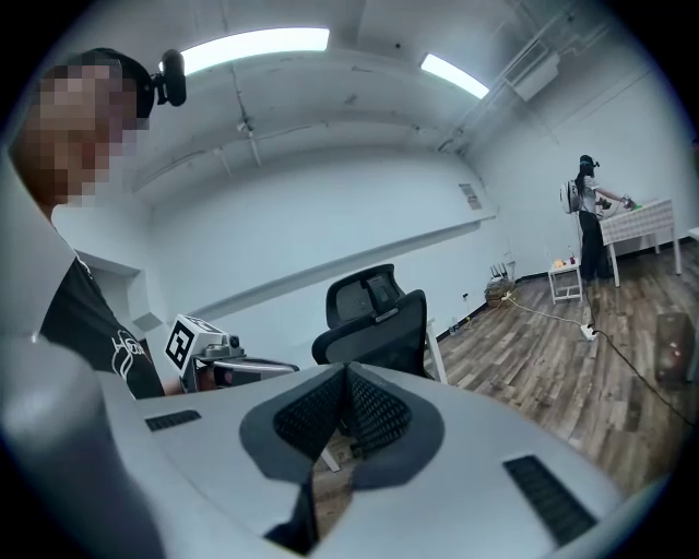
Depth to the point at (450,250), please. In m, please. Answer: about 2.183m
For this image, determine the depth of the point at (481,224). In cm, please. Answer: about 244.1cm
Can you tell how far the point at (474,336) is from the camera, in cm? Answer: about 171.0cm
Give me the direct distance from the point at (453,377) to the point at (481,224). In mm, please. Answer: about 2671mm
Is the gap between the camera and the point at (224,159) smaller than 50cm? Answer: no
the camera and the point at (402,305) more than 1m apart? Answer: no
